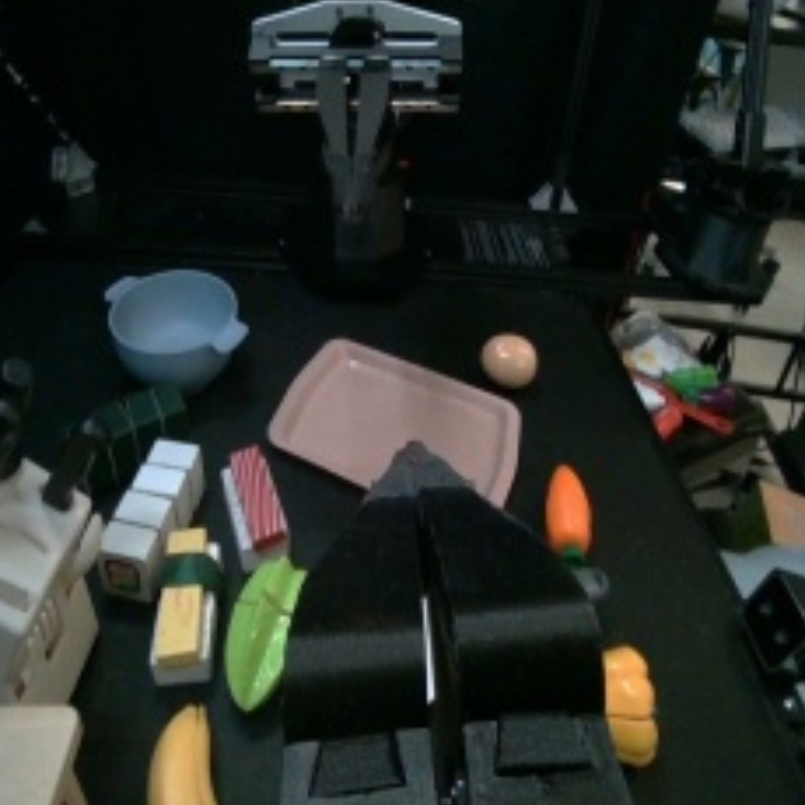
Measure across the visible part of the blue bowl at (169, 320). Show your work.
Real size ≈ 11.0 cm
Edges: (171, 270), (184, 388)
Size in pixels = sqrt((184 - 171)^2 + (388 - 270)^2) = 119 px
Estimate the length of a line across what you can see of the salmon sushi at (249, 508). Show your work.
Real size ≈ 3.8 cm
Edges: (227, 514), (278, 501)
Size in pixels = sqrt((278 - 227)^2 + (514 - 501)^2) = 53 px
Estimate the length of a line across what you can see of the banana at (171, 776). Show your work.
Real size ≈ 3.0 cm
Edges: (148, 781), (206, 770)
Size in pixels = sqrt((206 - 148)^2 + (781 - 770)^2) = 59 px
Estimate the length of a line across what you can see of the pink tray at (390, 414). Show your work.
Real size ≈ 20.8 cm
Edges: (289, 390), (513, 472)
Size in pixels = sqrt((513 - 289)^2 + (472 - 390)^2) = 239 px
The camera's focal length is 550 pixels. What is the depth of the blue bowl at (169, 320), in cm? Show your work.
Distance = focal length * real size / size in pixels = 550 * 11.0 / 119 = 50.8 cm
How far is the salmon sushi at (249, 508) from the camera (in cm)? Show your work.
Distance = focal length * real size / size in pixels = 550 * 3.8 / 53 = 39.4 cm
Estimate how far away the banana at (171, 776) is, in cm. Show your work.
Distance = focal length * real size / size in pixels = 550 * 3.0 / 59 = 28.0 cm
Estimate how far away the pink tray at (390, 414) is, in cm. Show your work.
Distance = focal length * real size / size in pixels = 550 * 20.8 / 239 = 47.9 cm
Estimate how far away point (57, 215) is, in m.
0.687
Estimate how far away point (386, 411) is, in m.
0.515
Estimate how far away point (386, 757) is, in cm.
7.0
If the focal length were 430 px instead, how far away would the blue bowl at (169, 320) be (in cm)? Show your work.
Distance = focal length * real size / size in pixels = 430 * 11.0 / 119 = 39.7 cm
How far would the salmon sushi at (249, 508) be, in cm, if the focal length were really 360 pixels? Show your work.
Distance = focal length * real size / size in pixels = 360 * 3.8 / 53 = 25.8 cm
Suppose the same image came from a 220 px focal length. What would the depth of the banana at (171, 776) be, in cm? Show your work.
Distance = focal length * real size / size in pixels = 220 * 3.0 / 59 = 11.2 cm
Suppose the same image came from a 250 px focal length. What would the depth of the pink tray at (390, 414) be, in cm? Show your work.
Distance = focal length * real size / size in pixels = 250 * 20.8 / 239 = 21.8 cm
